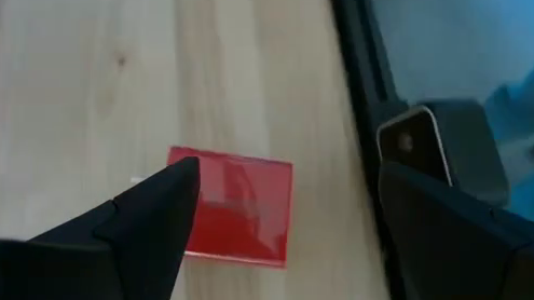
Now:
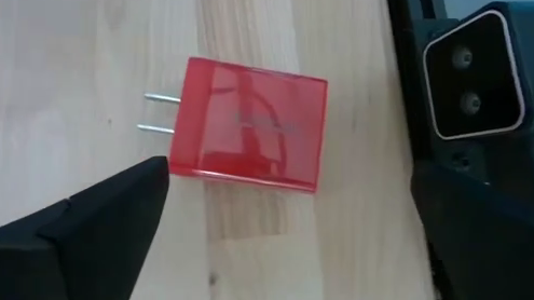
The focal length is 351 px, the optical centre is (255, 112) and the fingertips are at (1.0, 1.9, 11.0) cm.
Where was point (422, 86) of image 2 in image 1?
[377, 160]
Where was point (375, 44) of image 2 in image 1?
[337, 121]
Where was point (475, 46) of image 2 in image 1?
[415, 135]
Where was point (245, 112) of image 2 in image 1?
[222, 196]
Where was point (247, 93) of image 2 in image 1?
[223, 178]
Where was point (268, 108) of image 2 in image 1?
[241, 191]
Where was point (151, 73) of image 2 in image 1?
[137, 157]
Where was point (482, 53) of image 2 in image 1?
[420, 142]
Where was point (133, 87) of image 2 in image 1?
[120, 171]
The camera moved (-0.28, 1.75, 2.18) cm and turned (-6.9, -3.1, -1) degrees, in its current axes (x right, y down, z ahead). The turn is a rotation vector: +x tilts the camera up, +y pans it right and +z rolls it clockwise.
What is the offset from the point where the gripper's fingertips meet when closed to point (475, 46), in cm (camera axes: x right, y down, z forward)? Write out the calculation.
Match in image 1: (415, 135)
Lens distortion: small
Without the rotation = (415, 135) rotated by (6.9, 3.1, 1) degrees = (438, 96)
Parallax in y = 96 - 46 = 50 px
Pixels from centre = 96 - 112 = -16 px
Depth = (focal length × move down - pixels from centre × move ahead) / parallax = (351 × 1.75 - (-16) × 2.18) / 50 = (614.25 - (-34.88)) / 50 = 649.13 / 50 = 13.0 cm
Right of the camera = (x - centre x) × depth / focal length = (475 - 255) × 13.0 / 351 = 8.1 cm
Down from the camera = (y - centre y) × depth / focal length = (46 - 112) × 13.0 / 351 = -2.4 cm
Offset = (right, down, depth) - fingertips = (8.1, -2.4, 13.0) - (1.0, 1.9, 11.0) = (7.1, -4.3, 2.0) cm
Between the fingers? no
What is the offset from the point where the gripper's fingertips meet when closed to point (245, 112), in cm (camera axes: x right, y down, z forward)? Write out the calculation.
Match in image 1: (222, 196)
Lens distortion: small
Without the rotation = (222, 196) rotated by (6.9, 3.1, 1) degrees = (241, 152)
Parallax in y = 152 - 112 = 40 px
Pixels from centre = 152 - 112 = 40 px
Depth = (focal length × move down - pixels from centre × move ahead) / parallax = (351 × 1.75 - 40 × 2.18) / 40 = (614.25 - 87.2) / 40 = 527.05 / 40 = 13.2 cm
Right of the camera = (x - centre x) × depth / focal length = (245 - 255) × 13.2 / 351 = -0.4 cm
Down from the camera = (y - centre y) × depth / focal length = (112 - 112) × 13.2 / 351 = 0.0 cm
Offset = (right, down, depth) - fingertips = (-0.4, 0.0, 13.2) - (1.0, 1.9, 11.0) = (-1.4, -1.9, 2.2) cm
Between the fingers? no
